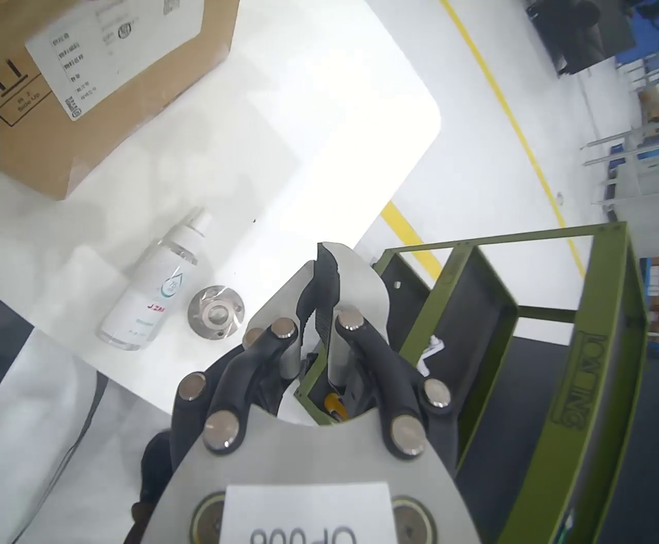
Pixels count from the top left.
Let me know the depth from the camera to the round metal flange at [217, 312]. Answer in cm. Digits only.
25.3
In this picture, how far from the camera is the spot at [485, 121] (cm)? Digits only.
161.7
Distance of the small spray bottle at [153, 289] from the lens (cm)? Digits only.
21.2
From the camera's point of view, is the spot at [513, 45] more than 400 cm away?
no
